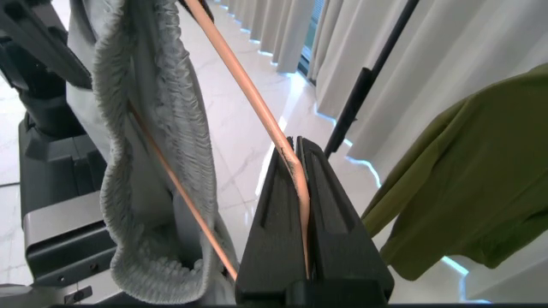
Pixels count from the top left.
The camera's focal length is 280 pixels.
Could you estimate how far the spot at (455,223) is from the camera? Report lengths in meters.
~0.57 m

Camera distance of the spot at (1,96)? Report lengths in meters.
~1.29 m

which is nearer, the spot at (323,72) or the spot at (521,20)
The spot at (521,20)

